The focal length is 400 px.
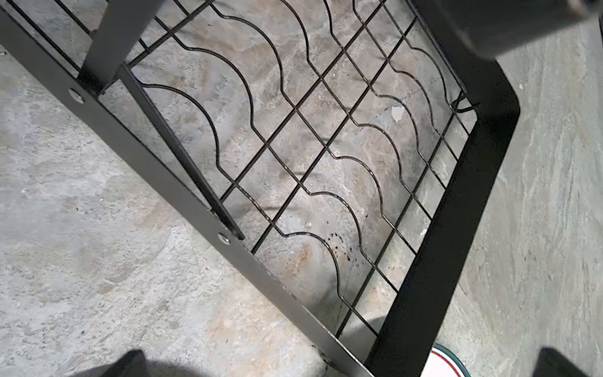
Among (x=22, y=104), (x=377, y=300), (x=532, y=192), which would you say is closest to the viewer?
(x=22, y=104)

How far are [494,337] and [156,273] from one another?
1.159 feet

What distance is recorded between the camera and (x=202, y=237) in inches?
10.72

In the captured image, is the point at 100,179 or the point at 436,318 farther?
the point at 436,318

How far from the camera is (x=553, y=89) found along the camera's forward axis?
0.54m

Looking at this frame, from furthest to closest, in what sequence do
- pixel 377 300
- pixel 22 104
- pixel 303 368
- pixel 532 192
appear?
pixel 532 192
pixel 377 300
pixel 303 368
pixel 22 104

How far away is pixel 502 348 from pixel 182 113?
39.8cm

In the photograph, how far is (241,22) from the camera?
27.3 centimetres

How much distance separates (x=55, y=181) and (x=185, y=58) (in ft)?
0.32

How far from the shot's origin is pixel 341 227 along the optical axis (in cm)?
31.9

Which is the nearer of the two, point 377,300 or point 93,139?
point 93,139

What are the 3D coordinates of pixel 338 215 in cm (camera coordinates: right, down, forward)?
(3.1, 1.9, 31.8)

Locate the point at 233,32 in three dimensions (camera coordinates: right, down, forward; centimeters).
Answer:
(-4.6, -10.2, 27.1)

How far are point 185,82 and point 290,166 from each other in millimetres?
90

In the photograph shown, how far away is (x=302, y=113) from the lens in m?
0.30

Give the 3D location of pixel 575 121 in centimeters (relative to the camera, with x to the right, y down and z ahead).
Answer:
(42.8, -9.8, 56.9)

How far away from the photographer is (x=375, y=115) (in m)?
0.34

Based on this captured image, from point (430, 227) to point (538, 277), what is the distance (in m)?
0.23

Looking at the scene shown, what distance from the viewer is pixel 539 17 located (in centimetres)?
5.5

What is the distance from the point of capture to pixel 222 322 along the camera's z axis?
279 millimetres

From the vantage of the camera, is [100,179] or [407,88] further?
[407,88]

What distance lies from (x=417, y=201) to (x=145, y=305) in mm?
220

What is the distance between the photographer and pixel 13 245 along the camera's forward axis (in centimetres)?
22.5
